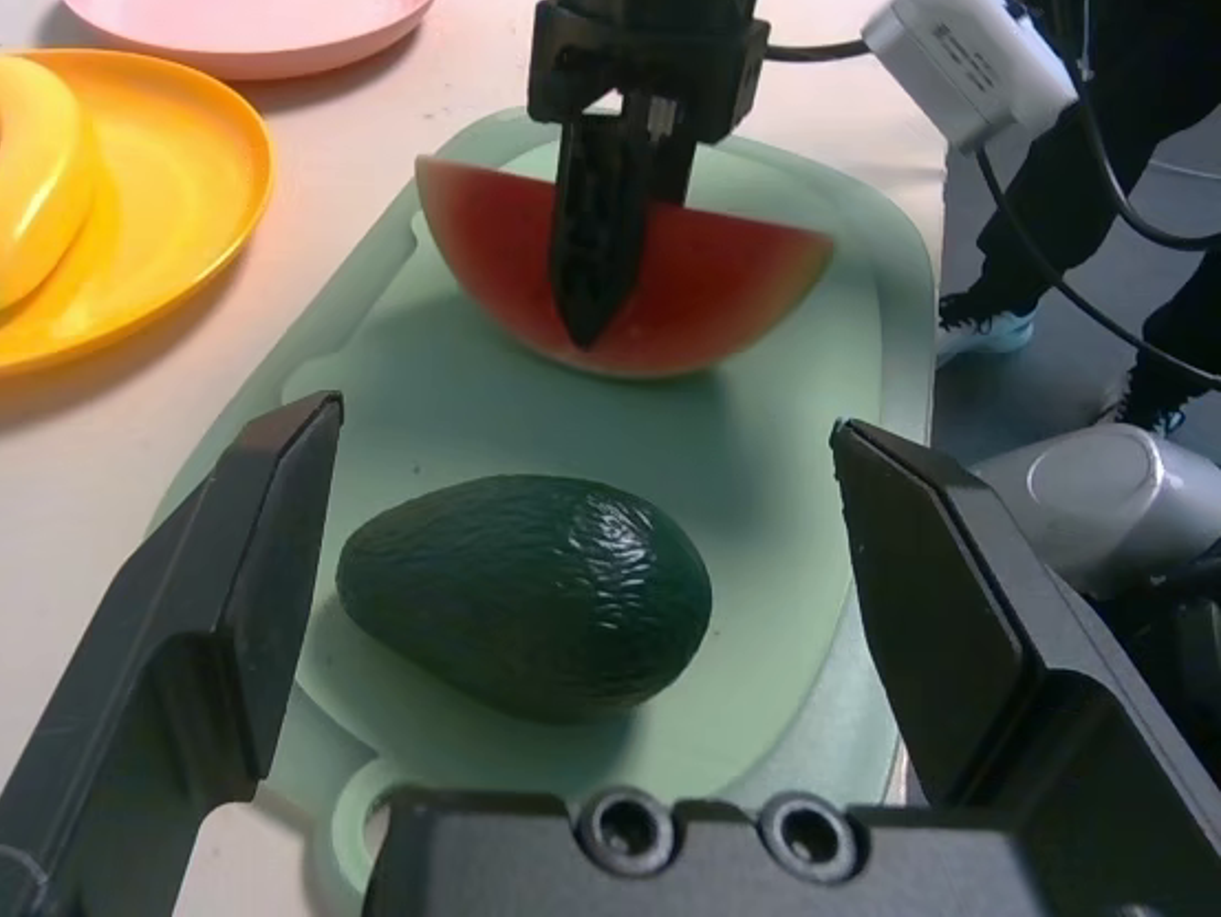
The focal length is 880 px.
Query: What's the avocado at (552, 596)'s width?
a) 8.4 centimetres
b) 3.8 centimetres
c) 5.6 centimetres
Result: c) 5.6 centimetres
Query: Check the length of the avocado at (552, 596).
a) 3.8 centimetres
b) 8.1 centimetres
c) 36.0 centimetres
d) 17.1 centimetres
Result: b) 8.1 centimetres
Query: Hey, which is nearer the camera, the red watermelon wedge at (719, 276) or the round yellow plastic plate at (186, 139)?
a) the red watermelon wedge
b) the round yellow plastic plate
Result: a) the red watermelon wedge
